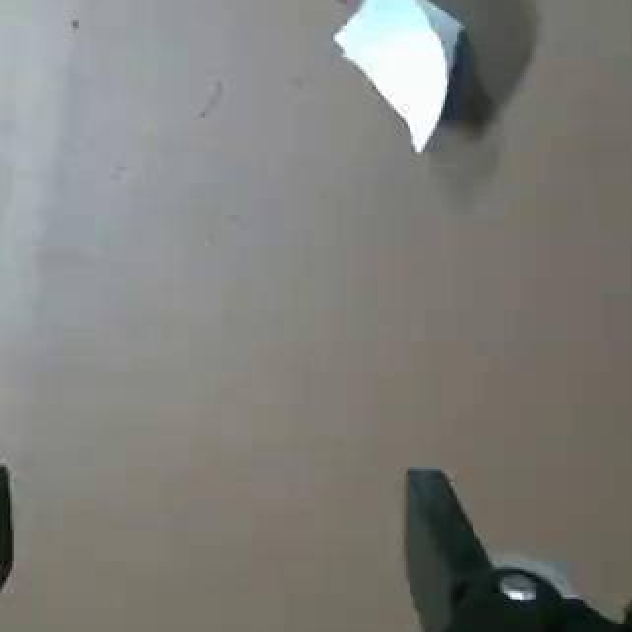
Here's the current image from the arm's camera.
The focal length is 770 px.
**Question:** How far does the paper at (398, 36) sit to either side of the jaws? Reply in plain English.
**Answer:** Compared with the fingertips, the paper at (398, 36) sits off to the side by 6.9 centimeters to the right.

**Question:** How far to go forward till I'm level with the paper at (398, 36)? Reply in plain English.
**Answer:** The remaining forward travel before the fingers are even with the paper at (398, 36) is 18.1 centimeters.

